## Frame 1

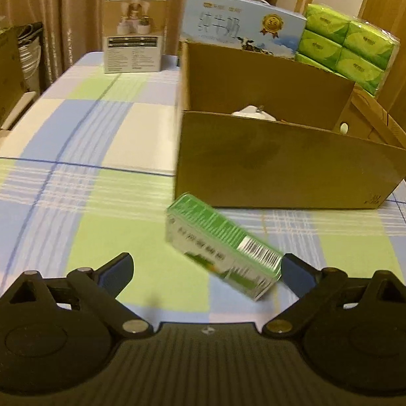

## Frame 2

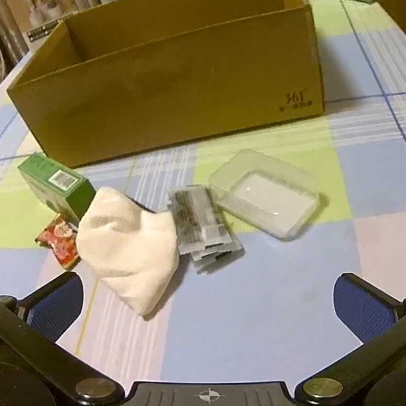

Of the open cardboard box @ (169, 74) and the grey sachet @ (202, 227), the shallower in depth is the grey sachet.
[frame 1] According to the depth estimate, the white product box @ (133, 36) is 42.8 centimetres from the camera.
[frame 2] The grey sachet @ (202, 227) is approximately 3.8 centimetres in width.
